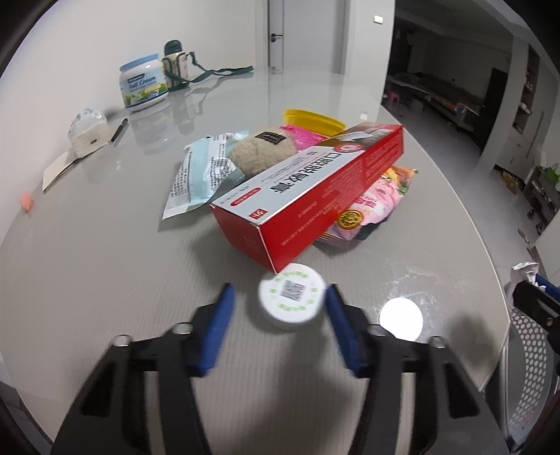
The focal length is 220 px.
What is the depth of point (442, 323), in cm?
11.2
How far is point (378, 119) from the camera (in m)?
0.342
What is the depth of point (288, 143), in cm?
17.4
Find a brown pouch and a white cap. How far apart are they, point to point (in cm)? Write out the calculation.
Brown pouch: at (263, 154), depth ~ 16.5 cm
White cap: at (291, 302), depth ~ 11.3 cm
Offset in the image plane ~ 10.3 cm
Depth offset = 16.5 - 11.3 = 5.2 cm
Distance = sqrt(offset in the image plane**2 + depth offset**2) = sqrt(10.3**2 + 5.2**2) = 11.5 cm
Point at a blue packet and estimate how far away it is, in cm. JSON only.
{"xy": [203, 172], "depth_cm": 15.9}
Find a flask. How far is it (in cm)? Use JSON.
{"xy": [175, 65], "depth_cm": 48.9}
